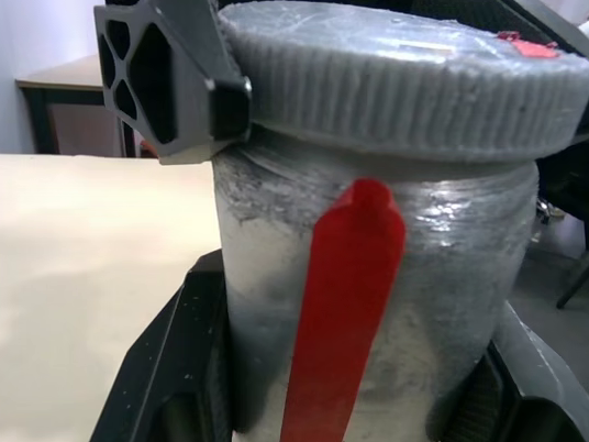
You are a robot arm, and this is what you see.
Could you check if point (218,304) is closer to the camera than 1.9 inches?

no

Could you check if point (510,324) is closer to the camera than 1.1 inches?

no

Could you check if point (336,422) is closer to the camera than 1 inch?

no

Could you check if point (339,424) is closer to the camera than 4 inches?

yes

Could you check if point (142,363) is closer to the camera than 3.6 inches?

yes

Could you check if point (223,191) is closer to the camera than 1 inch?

no

